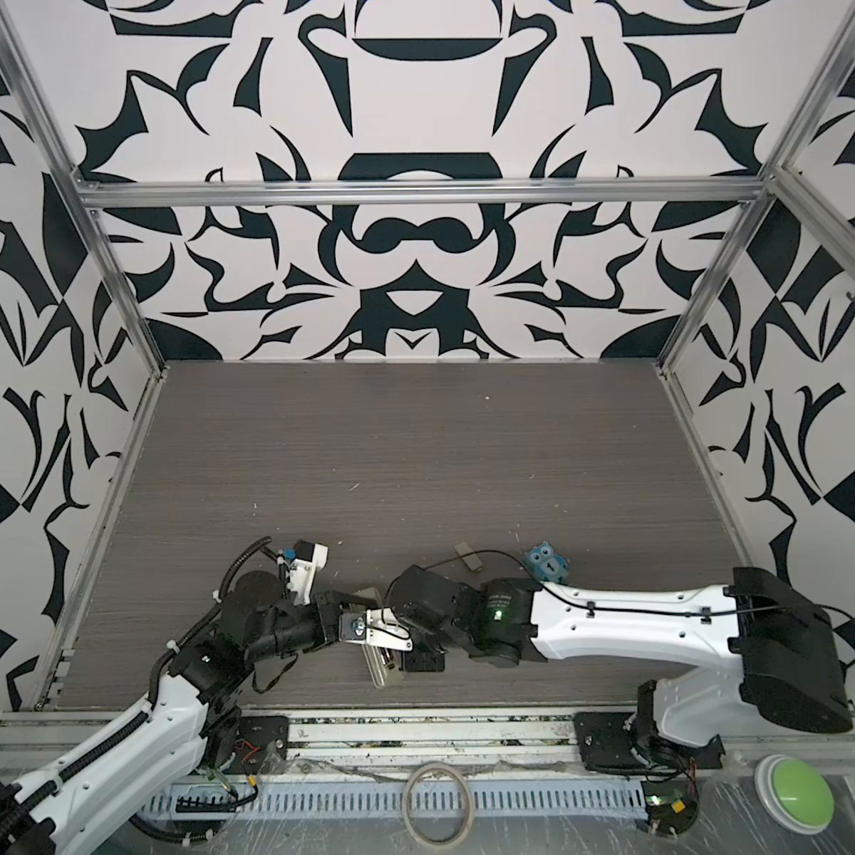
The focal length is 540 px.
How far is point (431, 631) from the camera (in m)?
0.61
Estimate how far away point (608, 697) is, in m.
0.80
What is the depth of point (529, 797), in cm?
72.0
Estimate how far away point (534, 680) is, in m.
0.81
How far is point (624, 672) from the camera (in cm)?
81.1
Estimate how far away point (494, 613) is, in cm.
56.3
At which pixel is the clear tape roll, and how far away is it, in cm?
(470, 806), 69.4 cm
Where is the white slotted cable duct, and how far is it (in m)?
(571, 797), 0.721 m
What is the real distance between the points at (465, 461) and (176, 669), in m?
0.62
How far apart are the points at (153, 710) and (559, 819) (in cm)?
53.5
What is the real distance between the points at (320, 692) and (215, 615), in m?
0.25
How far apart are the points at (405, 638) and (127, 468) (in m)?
0.74
